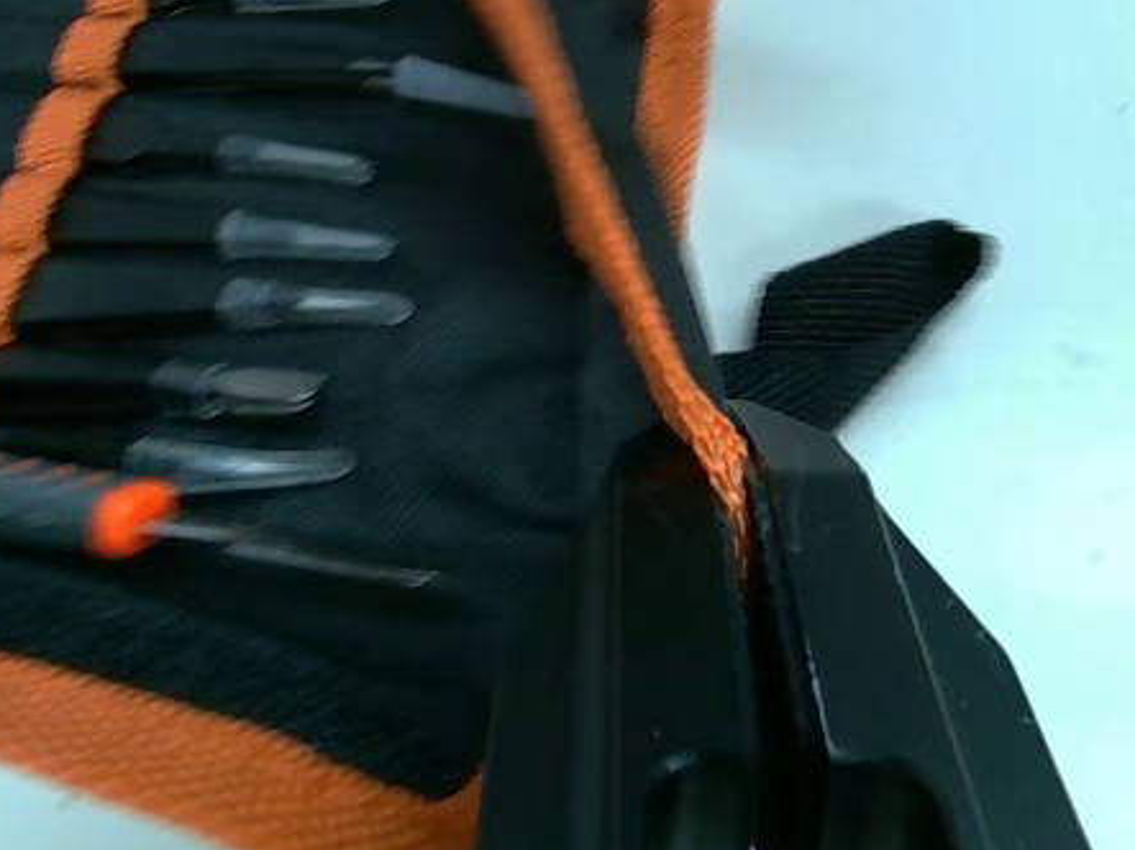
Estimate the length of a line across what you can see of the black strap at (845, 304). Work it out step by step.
Physical size ≈ 1.8 cm
Edge pixels: (802, 265), (904, 358)
Size in pixels = √((904 − 802)² + (358 − 265)²) = 138 px
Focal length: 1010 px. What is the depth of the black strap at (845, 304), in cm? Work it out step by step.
Depth = focal length × physical size ÷ size in pixels = 1010 × 1.8 ÷ 138 = 13.2 cm
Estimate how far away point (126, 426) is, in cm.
13.1
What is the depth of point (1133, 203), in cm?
13.6
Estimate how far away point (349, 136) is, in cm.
15.4
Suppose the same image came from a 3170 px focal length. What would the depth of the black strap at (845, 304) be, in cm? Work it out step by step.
Depth = focal length × physical size ÷ size in pixels = 3170 × 1.8 ÷ 138 = 41.3 cm
